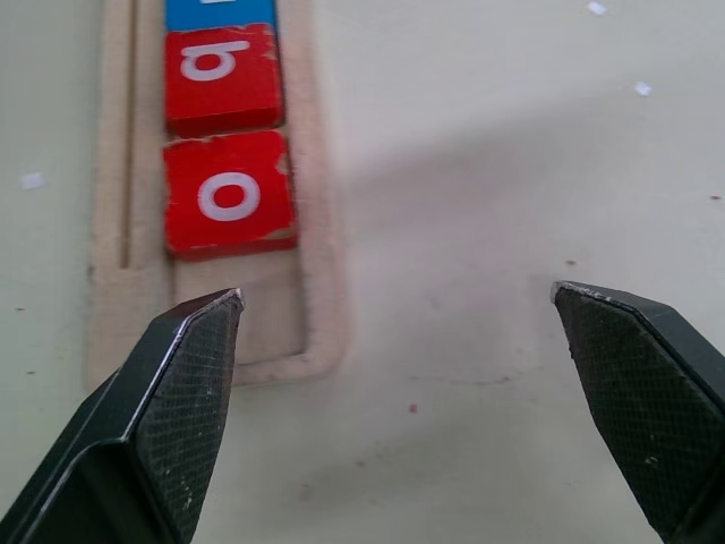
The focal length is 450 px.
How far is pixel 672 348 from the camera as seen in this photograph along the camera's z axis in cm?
6.5

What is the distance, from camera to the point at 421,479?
10.1 centimetres

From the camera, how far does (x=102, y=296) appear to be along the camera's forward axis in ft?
0.374

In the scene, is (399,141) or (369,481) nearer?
(369,481)

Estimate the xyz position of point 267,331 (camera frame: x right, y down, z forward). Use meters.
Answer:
(-0.022, 0.015, 0.111)

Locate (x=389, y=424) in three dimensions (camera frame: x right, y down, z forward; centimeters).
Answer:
(0.8, 3.6, 10.6)

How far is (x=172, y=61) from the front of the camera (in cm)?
12.6

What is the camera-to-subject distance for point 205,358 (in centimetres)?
7.7

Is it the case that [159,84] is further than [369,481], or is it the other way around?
[159,84]

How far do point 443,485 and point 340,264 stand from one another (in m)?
0.058

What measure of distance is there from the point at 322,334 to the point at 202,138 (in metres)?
0.064

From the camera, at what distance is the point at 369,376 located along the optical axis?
10.9 centimetres

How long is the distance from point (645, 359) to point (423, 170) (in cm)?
7.6

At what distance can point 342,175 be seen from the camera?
12.4cm

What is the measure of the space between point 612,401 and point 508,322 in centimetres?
3.7

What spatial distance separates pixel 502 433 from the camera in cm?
10.3

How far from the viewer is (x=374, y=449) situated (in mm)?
104

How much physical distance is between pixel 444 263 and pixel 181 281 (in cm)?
6.8

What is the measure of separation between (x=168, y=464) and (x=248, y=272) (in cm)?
5.9

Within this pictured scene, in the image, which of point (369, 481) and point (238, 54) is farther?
point (238, 54)

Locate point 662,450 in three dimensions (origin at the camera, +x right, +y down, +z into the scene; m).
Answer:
(0.046, 0.027, 0.066)
